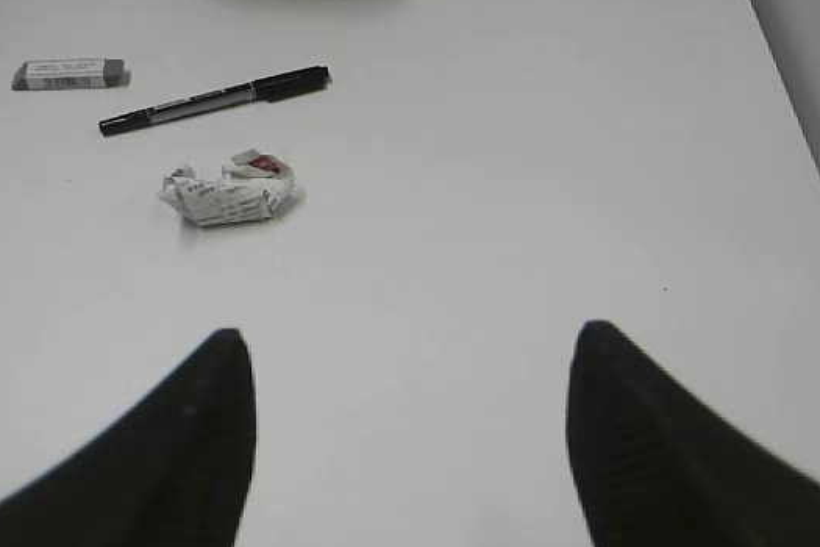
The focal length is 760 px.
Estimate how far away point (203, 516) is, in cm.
9.4
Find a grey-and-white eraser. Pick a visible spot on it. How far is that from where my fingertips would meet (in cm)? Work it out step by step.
Where the fingertips would meet: at (417, 387), depth: about 12.1 cm
Grey-and-white eraser: at (41, 74), depth: about 45.4 cm
Ahead = object depth - fingertip depth = 45.4 - 12.1 = 33.3 cm
Right of the fingertips: about -22.4 cm
Down from the fingertips: about -11.5 cm
Straight-line distance = sqrt(ahead^2 + right^2 + down^2) = sqrt(33.3^2 + (-22.4)^2 + (-11.5)^2) = 41.7 cm
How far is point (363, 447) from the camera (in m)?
0.34
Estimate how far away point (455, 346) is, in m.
0.38
